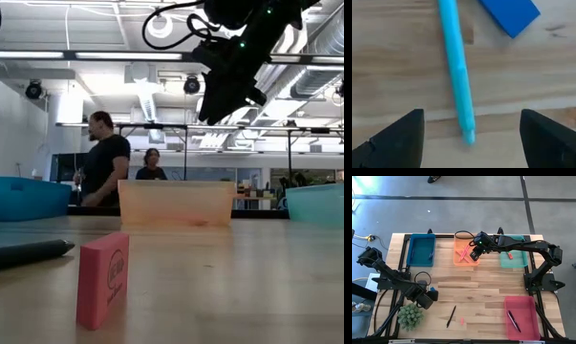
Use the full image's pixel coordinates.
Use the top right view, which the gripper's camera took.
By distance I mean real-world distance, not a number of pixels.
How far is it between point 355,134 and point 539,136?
0.362ft

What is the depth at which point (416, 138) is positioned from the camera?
0.088m

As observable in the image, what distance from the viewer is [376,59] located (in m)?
0.140

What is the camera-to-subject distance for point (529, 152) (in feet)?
0.318

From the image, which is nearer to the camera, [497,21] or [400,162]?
[400,162]

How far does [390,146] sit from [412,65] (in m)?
0.079

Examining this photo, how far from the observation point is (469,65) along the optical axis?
151 millimetres

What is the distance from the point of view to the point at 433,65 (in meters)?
0.147

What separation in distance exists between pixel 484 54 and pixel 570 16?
0.184 feet

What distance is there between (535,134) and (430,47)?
0.078 metres

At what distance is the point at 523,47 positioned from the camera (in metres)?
0.154

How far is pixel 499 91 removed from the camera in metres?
0.159

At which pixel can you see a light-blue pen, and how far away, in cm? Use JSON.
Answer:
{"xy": [452, 39], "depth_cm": 14.0}

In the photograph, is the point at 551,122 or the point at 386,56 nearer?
the point at 551,122

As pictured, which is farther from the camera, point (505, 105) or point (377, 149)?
point (505, 105)

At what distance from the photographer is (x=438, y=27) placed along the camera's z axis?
14.2cm

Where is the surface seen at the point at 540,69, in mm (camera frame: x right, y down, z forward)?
(47, -9, 160)

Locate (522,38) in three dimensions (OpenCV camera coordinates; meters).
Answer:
(0.034, -0.027, 0.152)
